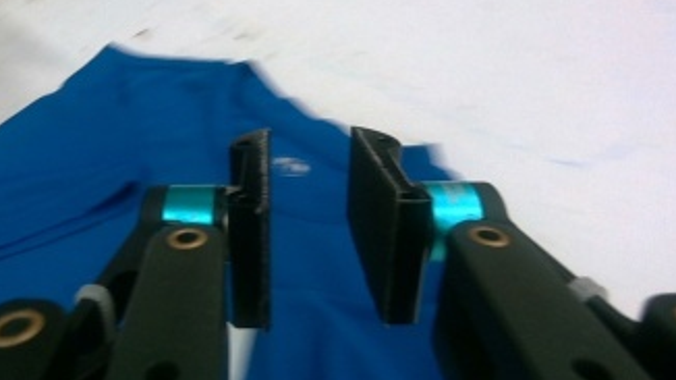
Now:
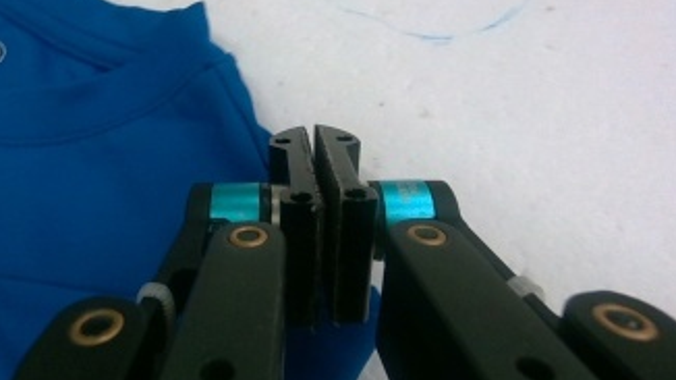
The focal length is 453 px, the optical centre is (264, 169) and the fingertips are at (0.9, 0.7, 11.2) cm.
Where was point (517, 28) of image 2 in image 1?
[627, 161]
